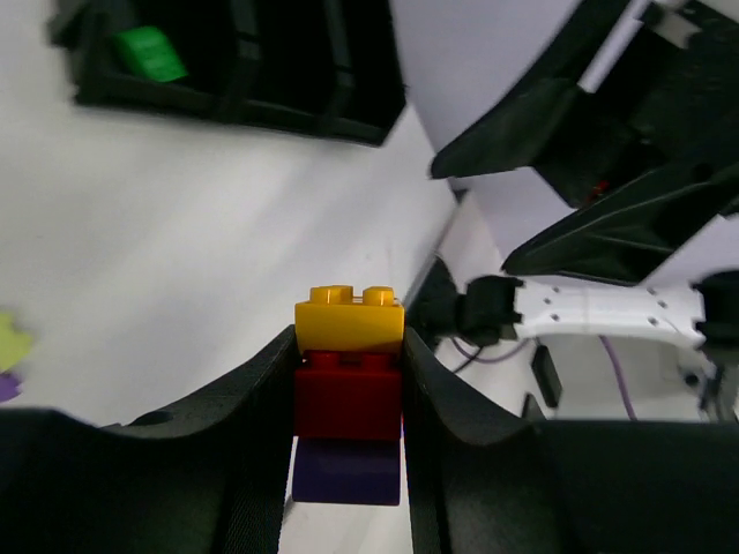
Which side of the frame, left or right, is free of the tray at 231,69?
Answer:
right
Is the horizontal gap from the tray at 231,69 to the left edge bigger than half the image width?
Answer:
no
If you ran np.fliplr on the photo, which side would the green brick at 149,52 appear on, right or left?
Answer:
right
